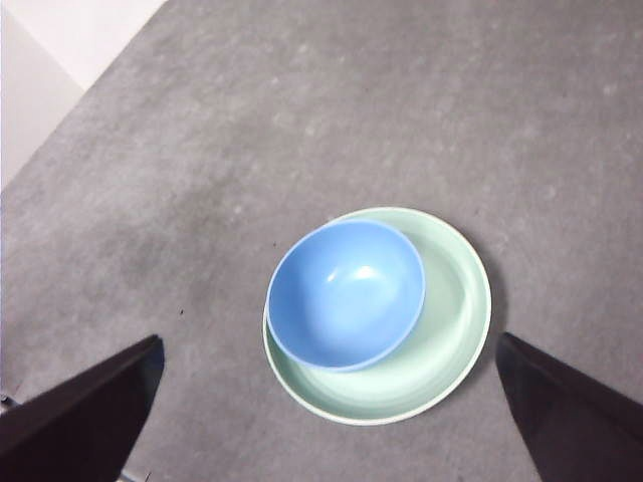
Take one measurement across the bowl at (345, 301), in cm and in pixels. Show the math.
Physical size ≈ 13.0 cm
Opposite edges: (267, 295), (424, 295)
Size in pixels = 424 − 267 = 157 px
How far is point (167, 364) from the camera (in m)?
0.450
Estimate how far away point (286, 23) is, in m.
0.712
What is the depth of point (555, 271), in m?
0.372
